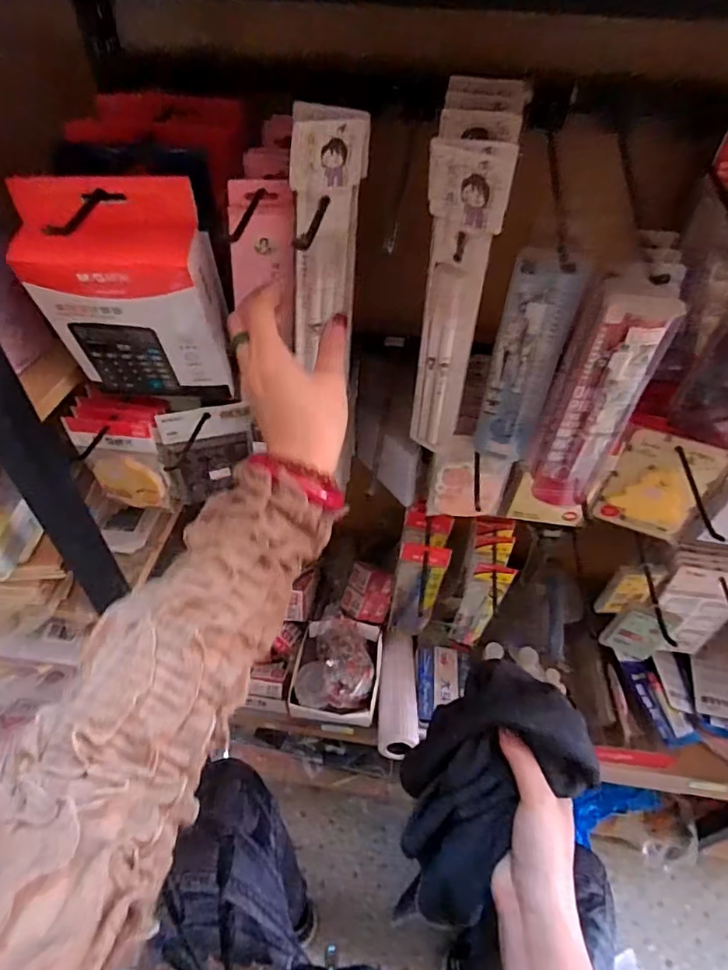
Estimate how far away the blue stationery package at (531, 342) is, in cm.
41.7
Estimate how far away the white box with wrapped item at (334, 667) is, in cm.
76.2
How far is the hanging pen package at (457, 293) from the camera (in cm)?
37.8
